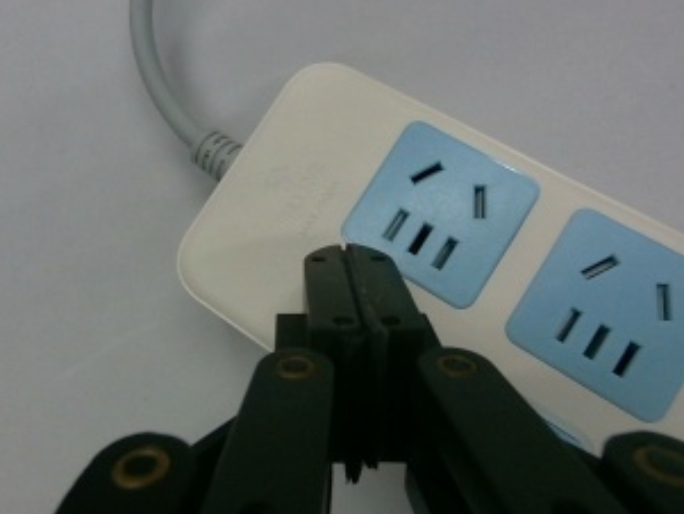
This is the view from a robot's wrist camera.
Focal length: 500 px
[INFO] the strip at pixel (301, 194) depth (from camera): 12.0 centimeters.
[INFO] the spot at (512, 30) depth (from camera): 15.4 centimeters.
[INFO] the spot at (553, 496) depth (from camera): 5.1 centimeters.
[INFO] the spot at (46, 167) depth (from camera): 16.2 centimeters.
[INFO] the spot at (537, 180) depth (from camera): 11.4 centimeters.
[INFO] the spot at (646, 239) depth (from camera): 10.9 centimeters.
